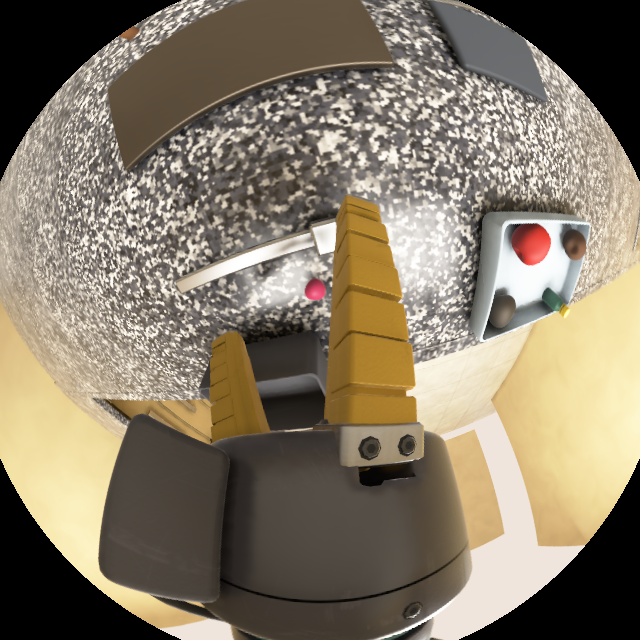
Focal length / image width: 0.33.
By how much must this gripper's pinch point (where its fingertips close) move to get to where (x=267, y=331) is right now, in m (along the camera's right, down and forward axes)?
(-0.054, 0.016, 0.072)

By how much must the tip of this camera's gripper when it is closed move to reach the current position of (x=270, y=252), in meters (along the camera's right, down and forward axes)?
(-0.038, -0.049, 0.014)

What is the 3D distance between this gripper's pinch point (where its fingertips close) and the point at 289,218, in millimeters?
77

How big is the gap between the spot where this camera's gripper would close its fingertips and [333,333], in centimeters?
8.1

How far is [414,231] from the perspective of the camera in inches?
5.98

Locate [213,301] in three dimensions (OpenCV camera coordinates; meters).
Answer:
(-0.105, -0.018, 0.188)

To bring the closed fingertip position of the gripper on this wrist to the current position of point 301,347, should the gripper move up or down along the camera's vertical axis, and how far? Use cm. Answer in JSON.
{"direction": "down", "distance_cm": 2.8}

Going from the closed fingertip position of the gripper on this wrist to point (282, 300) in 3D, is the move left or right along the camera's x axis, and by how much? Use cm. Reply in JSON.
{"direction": "left", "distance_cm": 3.4}

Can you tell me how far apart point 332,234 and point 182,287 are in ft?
0.477

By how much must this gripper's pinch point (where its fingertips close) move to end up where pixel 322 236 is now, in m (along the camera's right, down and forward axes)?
(0.003, -0.055, -0.001)

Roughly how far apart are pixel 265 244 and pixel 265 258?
12 millimetres

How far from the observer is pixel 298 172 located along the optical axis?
4.87 inches

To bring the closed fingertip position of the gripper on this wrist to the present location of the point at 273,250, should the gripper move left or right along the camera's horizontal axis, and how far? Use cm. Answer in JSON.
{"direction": "left", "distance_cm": 3.5}

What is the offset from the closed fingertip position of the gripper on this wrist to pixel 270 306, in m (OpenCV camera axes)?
(-0.046, -0.009, 0.053)

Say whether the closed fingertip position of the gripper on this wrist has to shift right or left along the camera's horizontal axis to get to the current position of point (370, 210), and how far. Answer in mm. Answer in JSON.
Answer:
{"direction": "right", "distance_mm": 23}

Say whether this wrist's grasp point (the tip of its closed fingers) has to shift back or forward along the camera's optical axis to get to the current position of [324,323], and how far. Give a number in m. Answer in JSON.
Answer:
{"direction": "forward", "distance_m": 0.068}

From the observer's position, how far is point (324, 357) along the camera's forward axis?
0.218 metres

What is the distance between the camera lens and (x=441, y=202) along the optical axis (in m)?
0.134

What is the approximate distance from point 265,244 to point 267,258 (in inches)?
0.46

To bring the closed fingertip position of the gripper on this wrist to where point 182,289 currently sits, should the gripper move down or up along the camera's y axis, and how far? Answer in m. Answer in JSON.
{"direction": "up", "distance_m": 0.026}
